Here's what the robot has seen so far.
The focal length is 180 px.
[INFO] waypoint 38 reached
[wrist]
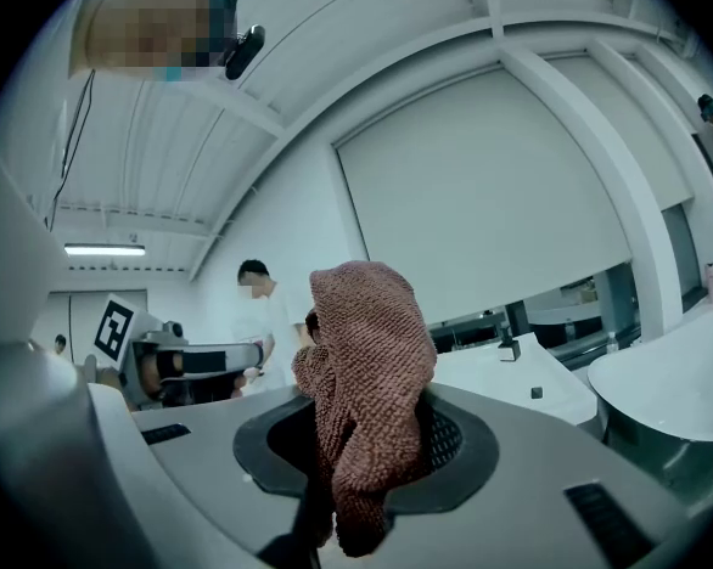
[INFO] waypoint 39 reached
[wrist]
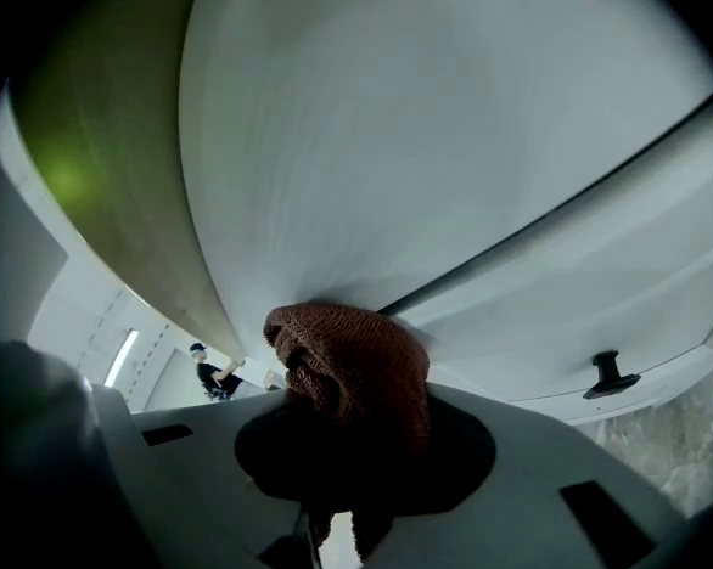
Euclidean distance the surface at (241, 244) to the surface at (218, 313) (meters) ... 0.14
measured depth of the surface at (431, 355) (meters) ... 0.08
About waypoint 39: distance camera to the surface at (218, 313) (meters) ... 0.16
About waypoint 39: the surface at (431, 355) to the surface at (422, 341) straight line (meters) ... 0.01
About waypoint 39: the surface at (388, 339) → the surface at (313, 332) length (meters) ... 0.03
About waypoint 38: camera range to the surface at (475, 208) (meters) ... 0.83
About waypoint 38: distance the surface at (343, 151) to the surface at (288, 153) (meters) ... 0.57
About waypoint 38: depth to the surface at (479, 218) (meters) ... 0.81
